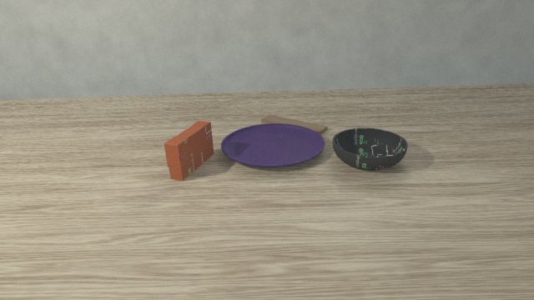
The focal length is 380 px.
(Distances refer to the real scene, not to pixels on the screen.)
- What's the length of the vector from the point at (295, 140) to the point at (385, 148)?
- 12.9 cm
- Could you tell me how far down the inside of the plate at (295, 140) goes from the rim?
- 0.9 cm
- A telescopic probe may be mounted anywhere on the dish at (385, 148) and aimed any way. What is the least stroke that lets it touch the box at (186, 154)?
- 16.6 cm
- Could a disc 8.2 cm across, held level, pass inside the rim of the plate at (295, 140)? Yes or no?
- yes
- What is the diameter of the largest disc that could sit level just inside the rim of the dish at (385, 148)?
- 9.1 cm
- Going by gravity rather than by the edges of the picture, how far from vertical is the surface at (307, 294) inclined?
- 90°
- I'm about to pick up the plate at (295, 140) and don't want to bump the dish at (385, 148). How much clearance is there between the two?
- 1.4 cm
